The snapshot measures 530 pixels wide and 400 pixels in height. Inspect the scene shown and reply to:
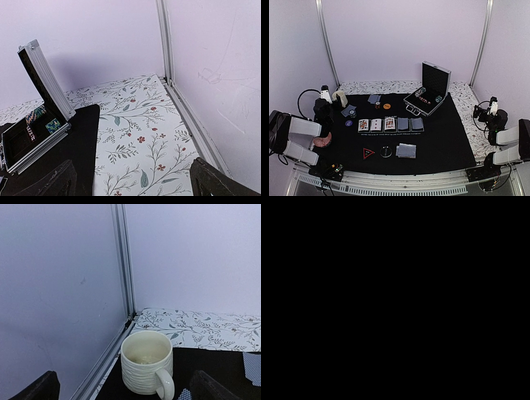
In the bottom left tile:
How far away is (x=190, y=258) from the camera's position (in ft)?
1.438

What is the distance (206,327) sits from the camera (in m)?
0.421

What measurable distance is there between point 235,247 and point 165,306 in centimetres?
29.3

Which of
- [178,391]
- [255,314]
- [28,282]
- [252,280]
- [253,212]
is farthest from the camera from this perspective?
[255,314]

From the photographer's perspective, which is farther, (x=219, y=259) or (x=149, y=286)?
(x=149, y=286)

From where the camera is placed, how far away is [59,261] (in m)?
0.267

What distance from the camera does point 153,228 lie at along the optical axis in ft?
1.423

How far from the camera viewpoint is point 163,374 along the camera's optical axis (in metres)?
0.224

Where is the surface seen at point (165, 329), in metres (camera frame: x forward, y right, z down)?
(0.440, 0.098, 0.077)

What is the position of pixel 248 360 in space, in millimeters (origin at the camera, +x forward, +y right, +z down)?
(281, 265, 130)

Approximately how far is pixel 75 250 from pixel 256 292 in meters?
0.516

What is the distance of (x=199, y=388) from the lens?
0.274 ft

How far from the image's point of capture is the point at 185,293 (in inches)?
19.28

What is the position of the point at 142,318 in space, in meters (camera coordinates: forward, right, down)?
(0.502, 0.037, 0.051)

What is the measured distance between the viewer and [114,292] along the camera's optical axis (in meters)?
0.476

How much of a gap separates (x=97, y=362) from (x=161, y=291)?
292 millimetres

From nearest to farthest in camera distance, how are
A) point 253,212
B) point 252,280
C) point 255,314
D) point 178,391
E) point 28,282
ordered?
point 28,282 < point 178,391 < point 253,212 < point 252,280 < point 255,314

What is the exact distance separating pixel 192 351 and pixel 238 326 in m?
0.185

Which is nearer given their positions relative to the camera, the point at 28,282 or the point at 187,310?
the point at 28,282

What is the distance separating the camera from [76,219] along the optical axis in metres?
0.290

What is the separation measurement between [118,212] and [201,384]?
0.467 meters

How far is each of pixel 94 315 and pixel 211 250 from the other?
36.5cm

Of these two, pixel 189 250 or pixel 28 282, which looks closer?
pixel 28 282
